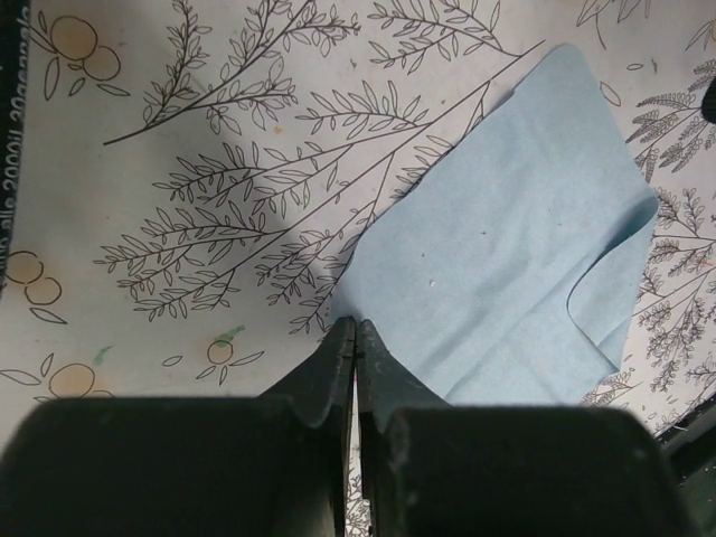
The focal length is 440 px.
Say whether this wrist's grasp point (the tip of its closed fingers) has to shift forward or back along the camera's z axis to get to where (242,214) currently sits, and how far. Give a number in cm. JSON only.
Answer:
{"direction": "back", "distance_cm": 1.8}

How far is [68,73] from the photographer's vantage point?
108mm

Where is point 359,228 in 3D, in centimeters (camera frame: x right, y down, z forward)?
(0.0, -1.4, 14.4)

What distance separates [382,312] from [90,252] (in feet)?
0.303

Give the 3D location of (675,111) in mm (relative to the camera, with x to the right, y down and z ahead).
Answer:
(124, -64, 170)

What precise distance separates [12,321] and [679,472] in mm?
325

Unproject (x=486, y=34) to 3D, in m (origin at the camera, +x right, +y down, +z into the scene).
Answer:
(0.040, -0.076, 0.138)

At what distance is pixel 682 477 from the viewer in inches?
9.70

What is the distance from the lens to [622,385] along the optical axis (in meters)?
0.207

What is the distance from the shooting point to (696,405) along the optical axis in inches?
9.05

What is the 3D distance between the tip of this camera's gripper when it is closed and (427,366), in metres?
0.038

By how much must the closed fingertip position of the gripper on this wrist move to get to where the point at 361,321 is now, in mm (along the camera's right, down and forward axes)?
(3, -2, 4)

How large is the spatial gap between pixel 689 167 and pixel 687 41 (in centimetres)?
4.9

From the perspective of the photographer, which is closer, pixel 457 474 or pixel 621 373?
pixel 457 474

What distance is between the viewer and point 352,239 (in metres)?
0.144

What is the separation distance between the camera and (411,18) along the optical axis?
0.130 m

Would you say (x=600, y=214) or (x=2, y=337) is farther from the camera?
(x=600, y=214)

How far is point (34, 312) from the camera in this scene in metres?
0.121

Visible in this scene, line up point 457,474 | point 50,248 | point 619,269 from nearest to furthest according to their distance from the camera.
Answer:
point 457,474
point 50,248
point 619,269

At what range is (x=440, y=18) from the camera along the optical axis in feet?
0.434

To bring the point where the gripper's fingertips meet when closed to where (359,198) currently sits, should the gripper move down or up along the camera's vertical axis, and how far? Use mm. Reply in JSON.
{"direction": "up", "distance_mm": 43}

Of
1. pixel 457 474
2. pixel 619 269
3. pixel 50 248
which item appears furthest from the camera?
pixel 619 269

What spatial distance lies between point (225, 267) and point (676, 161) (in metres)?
0.182

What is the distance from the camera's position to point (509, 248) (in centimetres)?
16.4

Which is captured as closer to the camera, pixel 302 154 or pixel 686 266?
pixel 302 154

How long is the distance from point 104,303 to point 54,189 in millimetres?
34

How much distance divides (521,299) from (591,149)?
0.062 m
